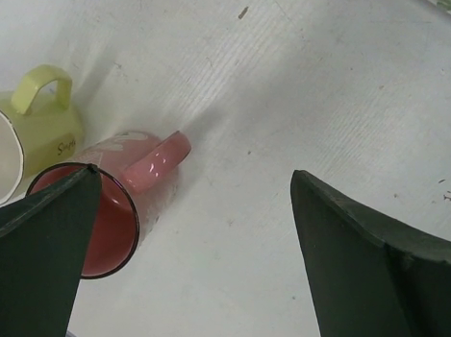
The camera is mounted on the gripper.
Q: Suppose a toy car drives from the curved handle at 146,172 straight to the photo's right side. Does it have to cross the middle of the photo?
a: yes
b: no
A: a
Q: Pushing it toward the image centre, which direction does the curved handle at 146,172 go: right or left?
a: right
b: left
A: a
